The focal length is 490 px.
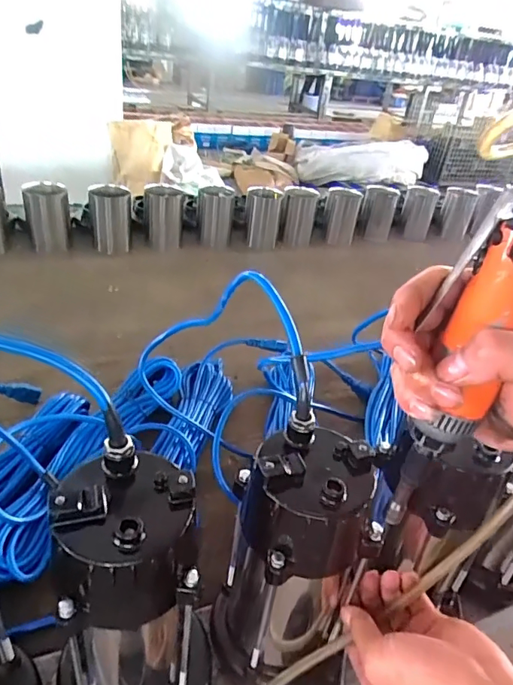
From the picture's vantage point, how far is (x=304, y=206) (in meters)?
1.29

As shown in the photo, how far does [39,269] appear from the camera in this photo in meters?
1.03

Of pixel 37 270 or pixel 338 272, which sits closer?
pixel 37 270

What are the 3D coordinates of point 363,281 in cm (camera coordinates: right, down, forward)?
(28.9, -16.5, 132.3)

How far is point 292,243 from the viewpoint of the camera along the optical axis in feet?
4.52

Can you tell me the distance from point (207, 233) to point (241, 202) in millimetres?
194

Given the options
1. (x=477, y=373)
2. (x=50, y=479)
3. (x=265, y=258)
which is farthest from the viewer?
(x=265, y=258)

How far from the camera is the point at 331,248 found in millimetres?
1342

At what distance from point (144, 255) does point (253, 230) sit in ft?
0.95

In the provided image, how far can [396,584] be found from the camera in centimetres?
38.0

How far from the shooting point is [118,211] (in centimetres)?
114.1

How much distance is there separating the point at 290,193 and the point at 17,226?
2.273 feet

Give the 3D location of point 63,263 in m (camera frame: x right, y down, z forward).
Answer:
(-0.419, -0.171, 1.063)

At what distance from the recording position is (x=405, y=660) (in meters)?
0.32

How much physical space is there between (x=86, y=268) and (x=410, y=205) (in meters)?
0.96

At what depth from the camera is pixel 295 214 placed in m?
1.31

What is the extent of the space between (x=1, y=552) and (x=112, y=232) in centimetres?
82.9

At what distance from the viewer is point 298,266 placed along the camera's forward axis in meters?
1.32

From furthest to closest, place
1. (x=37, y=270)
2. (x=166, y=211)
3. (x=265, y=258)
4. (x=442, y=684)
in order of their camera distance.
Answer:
1. (x=265, y=258)
2. (x=166, y=211)
3. (x=37, y=270)
4. (x=442, y=684)

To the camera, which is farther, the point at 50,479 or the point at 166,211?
the point at 166,211

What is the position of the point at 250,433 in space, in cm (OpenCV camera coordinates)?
(-0.8, 13.3, 71.2)

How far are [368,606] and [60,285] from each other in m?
0.86

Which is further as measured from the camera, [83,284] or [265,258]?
[265,258]
